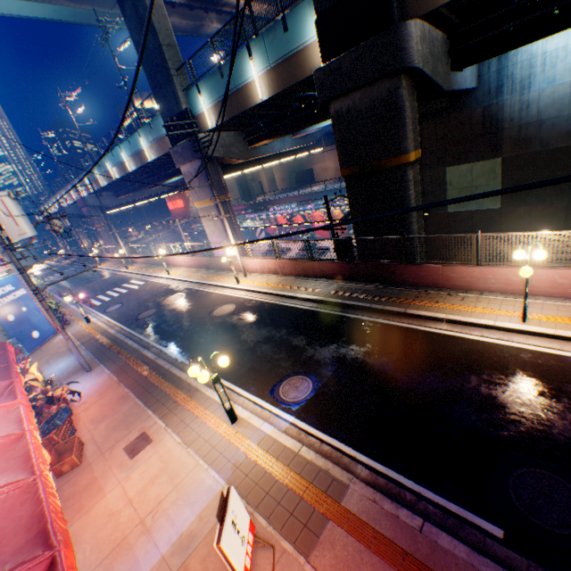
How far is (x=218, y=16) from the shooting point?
35.4m

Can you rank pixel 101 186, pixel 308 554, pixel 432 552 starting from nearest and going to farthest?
pixel 432 552
pixel 308 554
pixel 101 186

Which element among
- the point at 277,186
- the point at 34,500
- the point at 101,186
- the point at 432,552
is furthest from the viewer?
the point at 277,186

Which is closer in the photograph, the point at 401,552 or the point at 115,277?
the point at 401,552

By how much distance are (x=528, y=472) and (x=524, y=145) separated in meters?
18.0

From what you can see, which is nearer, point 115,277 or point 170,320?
point 170,320

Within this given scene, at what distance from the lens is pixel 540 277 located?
359 inches

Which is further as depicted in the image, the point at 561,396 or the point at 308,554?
the point at 561,396

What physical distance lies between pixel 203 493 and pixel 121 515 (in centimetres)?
195

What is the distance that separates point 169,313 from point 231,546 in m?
14.8

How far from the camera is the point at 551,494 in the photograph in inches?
195

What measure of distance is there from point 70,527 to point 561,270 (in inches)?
582

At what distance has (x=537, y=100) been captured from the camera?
1496 centimetres

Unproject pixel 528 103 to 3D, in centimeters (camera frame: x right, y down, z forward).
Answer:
(1295, -972, 1521)

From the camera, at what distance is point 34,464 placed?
3.80 meters

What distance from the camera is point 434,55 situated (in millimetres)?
11125

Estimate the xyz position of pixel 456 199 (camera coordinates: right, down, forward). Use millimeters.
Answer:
(1290, -650, 2156)

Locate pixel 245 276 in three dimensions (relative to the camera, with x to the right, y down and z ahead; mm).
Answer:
(-2631, -621, 18922)

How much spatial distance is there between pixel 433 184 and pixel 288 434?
19.5 m

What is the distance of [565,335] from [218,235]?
68.1 ft

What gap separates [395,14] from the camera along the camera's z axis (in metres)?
9.82

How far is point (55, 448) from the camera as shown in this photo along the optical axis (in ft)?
27.8

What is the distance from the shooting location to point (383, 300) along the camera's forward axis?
38.7 ft
